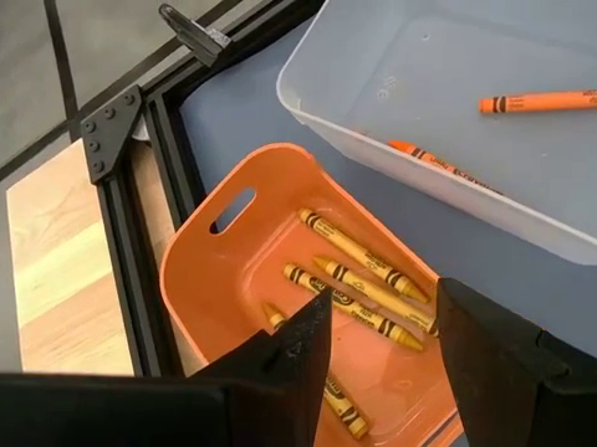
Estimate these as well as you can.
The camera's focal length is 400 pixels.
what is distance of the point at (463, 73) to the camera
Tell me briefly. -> The camera is 9.3 in from the point at (463, 73).
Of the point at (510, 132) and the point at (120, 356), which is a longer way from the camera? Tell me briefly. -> The point at (120, 356) is farther.
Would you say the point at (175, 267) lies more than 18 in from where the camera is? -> No.
